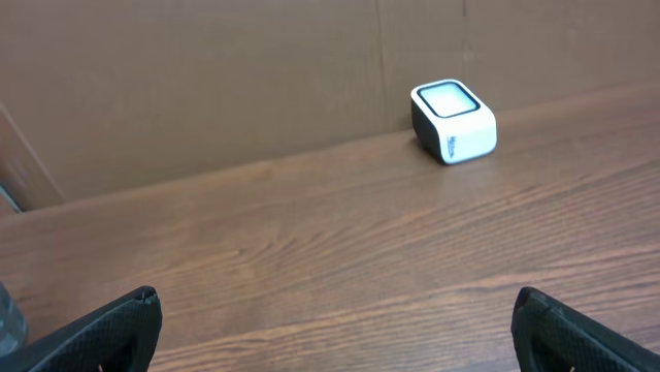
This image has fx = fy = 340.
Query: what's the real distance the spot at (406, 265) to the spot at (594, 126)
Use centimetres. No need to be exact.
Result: approximately 41 cm
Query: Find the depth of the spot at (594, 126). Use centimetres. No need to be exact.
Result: approximately 51 cm
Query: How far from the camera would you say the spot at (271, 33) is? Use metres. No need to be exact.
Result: approximately 0.54 m
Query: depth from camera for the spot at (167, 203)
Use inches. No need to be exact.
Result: approximately 22 in
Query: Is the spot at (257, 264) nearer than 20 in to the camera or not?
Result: yes
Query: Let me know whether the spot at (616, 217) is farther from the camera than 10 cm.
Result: yes
